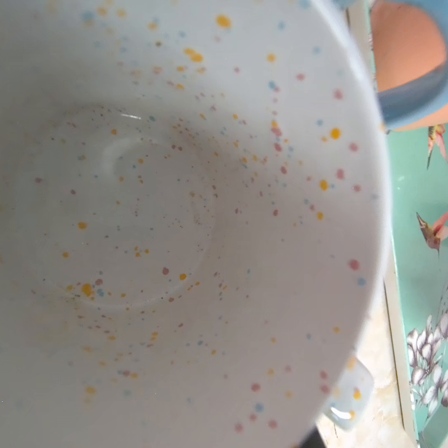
To separate the speckled mug at (x=120, y=199) from the gripper, is it good advice to move the speckled mug at (x=120, y=199) toward the camera image's right?
Answer:
no
Suppose the speckled mug at (x=120, y=199) were carried across to the other side of the gripper. Would the gripper then be to the right of it, as the camera sees it?
Answer:
no
